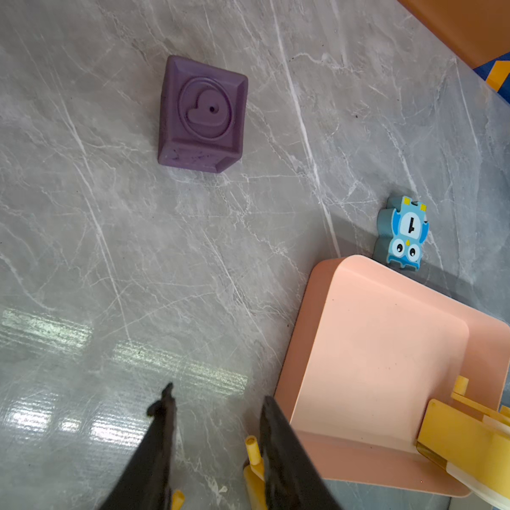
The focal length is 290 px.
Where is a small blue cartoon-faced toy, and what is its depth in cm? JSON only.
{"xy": [401, 220], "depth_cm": 29.9}
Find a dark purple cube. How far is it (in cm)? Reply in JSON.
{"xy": [203, 103], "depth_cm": 19.4}
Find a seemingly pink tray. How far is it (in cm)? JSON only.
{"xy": [384, 342], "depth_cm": 32.0}
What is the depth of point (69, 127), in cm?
21.6
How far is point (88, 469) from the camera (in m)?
0.229
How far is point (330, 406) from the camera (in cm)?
30.0
